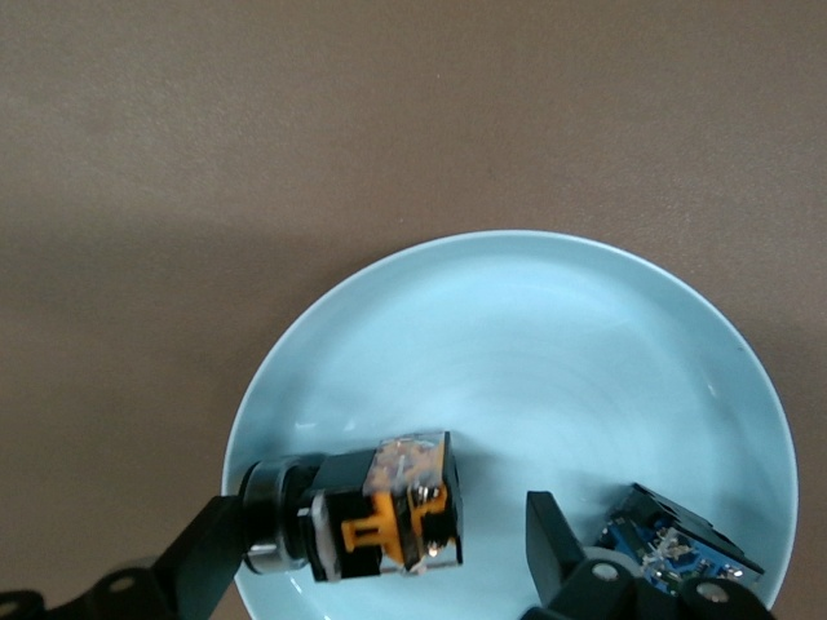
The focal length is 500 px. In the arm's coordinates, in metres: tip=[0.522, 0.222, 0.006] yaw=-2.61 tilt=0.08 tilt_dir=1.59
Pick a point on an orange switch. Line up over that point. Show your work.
Orange switch: pixel (370, 521)
Spot straight below the gripper: (386, 504)
Offset right in the image ~ -0.003 m
Offset up in the image ~ 0.007 m, ignoring height (the point only appears below the landing spot because of the viewpoint)
Image right, in the arm's axes = (cos(yaw), sin(yaw)) = (cos(-2.61), sin(-2.61)) = (-0.862, -0.507)
Image up, in the arm's axes = (-sin(yaw), cos(yaw)) = (0.507, -0.862)
Move = offset right * image right + offset up * image up = -0.003 * (-0.862, -0.507) + 0.007 * (0.507, -0.862) = (0.006, -0.005) m
Target = tip + move = (0.522, 0.222) + (0.006, -0.005) = (0.528, 0.217) m
Distance to move = sqrt(0.006**2 + (-0.005)**2) = 0.008 m
Lined up before moving (within 0.02 m)? 0.008 < 0.02, so yes
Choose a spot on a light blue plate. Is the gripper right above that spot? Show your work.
Light blue plate: pixel (543, 336)
Spot straight below the gripper: (386, 504)
Offset right in the image ~ 0.053 m
Offset up in the image ~ 0.052 m
Image right, in the arm's axes = (cos(yaw), sin(yaw)) = (cos(-2.61), sin(-2.61)) = (-0.862, -0.507)
Image up, in the arm's axes = (-sin(yaw), cos(yaw)) = (0.507, -0.862)
Move = offset right * image right + offset up * image up = 0.053 * (-0.862, -0.507) + 0.052 * (0.507, -0.862) = (-0.019, -0.072) m
Target = tip + move = (0.522, 0.222) + (-0.019, -0.072) = (0.503, 0.150) m
Distance to move = sqrt((-0.019)**2 + (-0.072)**2) = 0.074 m
Lined up (within 0.02 m)? 0.074 >= 0.02, so no
